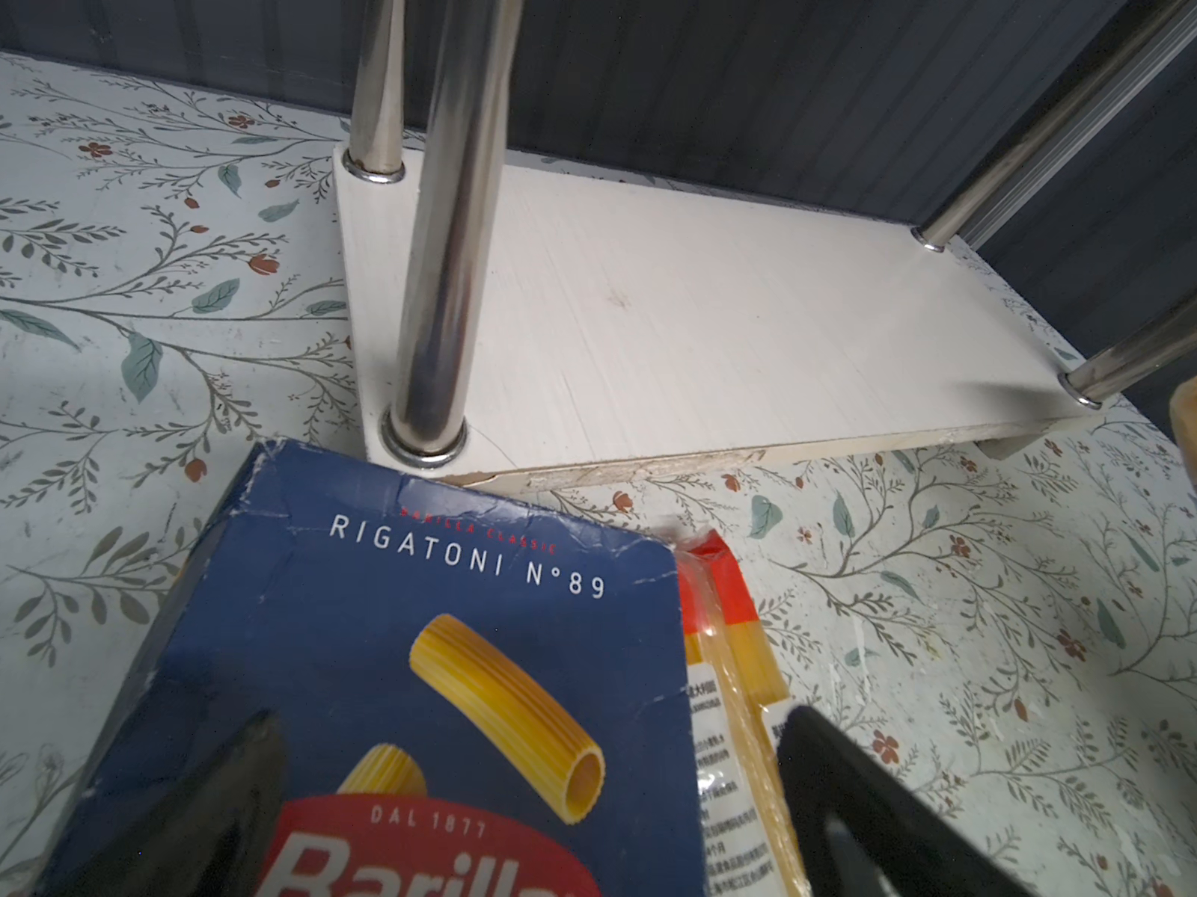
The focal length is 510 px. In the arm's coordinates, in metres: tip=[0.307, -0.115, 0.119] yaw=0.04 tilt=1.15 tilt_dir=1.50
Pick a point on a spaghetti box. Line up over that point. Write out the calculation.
Spaghetti box: pixel (399, 711)
Going straight down, the gripper lands at: (484, 775)
Gap right in the image ≈ -0.024 m
Gap up in the image ≈ 0.012 m
Image right, in the arm's axes = (cos(yaw), sin(yaw)) = (cos(0.04), sin(0.04)) = (0.999, 0.040)
Image up, in the arm's axes = (-sin(yaw), cos(yaw)) = (-0.040, 0.999)
Move = gap right · image right + gap up · image up = -0.024 · (0.999, 0.040) + 0.012 · (-0.040, 0.999) = (-0.024, 0.011) m
Target = tip + move = (0.307, -0.115) + (-0.024, 0.011) = (0.283, -0.104) m
Distance to move = √((-0.024)² + 0.011²) = 0.026 m
Lined up before moving (within 0.02 m)? 0.026 ≥ 0.02, so no
